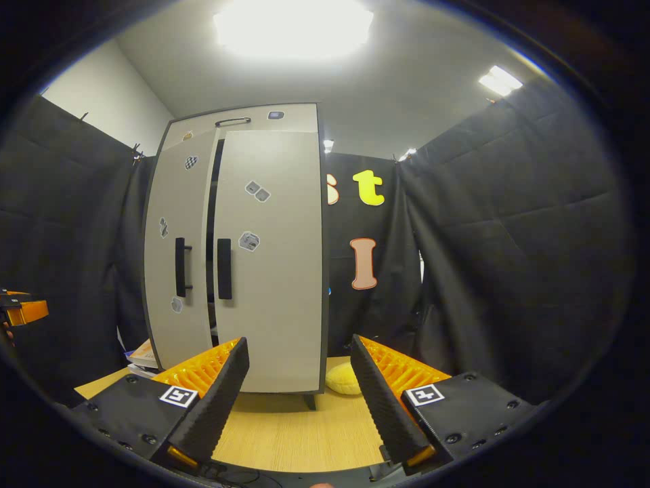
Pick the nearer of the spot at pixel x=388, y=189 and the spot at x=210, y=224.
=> spot at x=210, y=224
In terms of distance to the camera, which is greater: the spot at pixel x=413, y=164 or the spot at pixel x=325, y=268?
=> spot at pixel x=413, y=164
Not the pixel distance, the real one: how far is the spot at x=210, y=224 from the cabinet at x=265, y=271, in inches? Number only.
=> 7.3
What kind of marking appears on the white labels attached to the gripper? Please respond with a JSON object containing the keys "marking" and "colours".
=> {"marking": "square, blocky fiducial-style pattern", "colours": ["black", "white"]}
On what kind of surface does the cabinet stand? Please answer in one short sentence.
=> The cabinet stands on a light, wood-look surface.
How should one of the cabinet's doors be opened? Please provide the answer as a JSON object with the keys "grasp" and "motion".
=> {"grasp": "Close the gripper around the vertical dark handle on the door.", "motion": "Pull gently outwards, letting the door swing on its hinge."}
